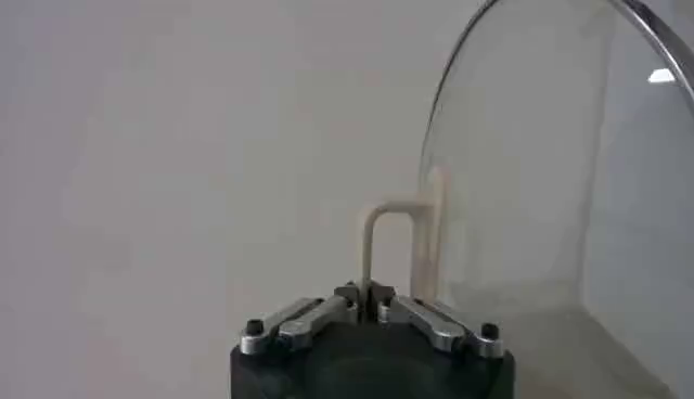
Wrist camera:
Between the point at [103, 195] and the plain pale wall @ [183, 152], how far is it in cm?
17.1 centimeters

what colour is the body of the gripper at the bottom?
the gripper's body is black.

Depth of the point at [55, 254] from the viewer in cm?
64.8 centimeters

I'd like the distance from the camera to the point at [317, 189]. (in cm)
57.8 centimeters

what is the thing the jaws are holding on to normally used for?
it looks like a handle, so it's for gripping and pulling or lifting what it's attached to.

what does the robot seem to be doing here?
gripping a handle on a clear, rimmed object

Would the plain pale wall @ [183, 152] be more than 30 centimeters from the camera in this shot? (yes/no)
yes

